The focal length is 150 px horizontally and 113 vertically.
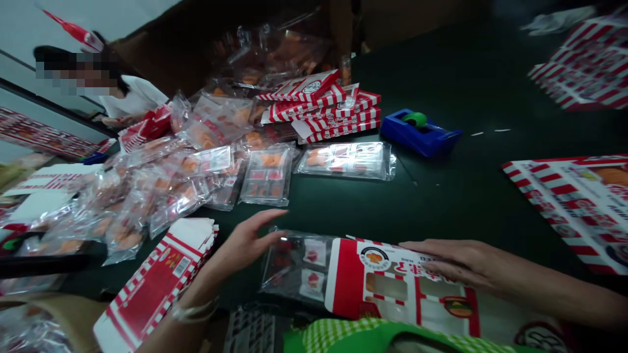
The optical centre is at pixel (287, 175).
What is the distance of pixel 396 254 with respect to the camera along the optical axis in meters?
0.225

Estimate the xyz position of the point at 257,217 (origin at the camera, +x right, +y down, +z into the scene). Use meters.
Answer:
(-0.051, 0.094, 0.262)

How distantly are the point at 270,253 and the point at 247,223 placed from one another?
0.407ft

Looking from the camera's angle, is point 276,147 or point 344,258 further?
point 276,147

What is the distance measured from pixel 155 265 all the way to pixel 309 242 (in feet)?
1.184

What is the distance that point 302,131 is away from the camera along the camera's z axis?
1.625 feet

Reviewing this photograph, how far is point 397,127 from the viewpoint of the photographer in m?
0.352

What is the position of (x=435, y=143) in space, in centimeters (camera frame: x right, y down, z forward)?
(29.3, -8.4, 30.6)

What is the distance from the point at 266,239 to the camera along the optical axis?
0.240 m

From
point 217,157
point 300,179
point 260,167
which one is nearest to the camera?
point 300,179

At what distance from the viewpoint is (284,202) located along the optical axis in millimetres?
386

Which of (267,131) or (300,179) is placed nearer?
(300,179)

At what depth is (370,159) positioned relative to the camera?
1.236 feet

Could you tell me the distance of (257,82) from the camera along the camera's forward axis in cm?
56.6

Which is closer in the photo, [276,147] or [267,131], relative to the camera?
[276,147]

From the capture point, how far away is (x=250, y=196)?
417 mm

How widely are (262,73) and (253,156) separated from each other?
1.468 feet

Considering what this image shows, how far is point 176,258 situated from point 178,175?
12.07 inches

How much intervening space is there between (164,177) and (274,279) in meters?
0.481

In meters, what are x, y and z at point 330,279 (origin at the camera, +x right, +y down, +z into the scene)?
(0.065, 0.208, 0.232)

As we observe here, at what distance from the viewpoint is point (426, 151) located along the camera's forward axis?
33.0cm

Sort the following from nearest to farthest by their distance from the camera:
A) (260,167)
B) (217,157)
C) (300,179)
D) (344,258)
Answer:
(344,258) → (300,179) → (260,167) → (217,157)

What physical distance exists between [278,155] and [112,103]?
1370 millimetres
